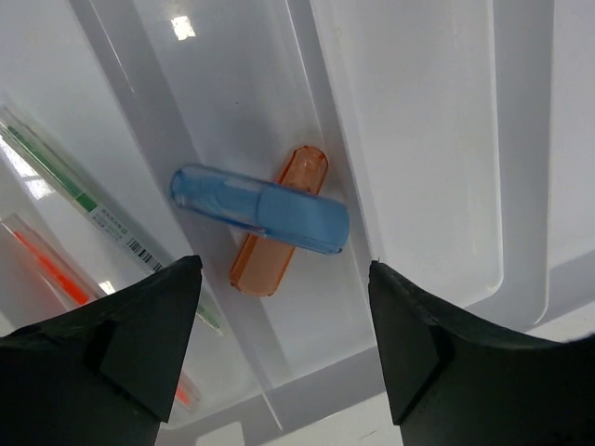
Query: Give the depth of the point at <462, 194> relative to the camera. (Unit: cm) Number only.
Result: 22.0
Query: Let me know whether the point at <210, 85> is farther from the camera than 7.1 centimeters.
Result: yes
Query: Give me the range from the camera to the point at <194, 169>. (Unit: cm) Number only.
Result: 16.8
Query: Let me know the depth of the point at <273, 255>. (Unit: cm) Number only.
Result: 19.2
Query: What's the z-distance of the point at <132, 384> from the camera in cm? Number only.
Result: 9.0
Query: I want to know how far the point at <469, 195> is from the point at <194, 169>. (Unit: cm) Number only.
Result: 16.1
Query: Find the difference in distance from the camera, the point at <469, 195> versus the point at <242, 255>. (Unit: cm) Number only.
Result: 2.9
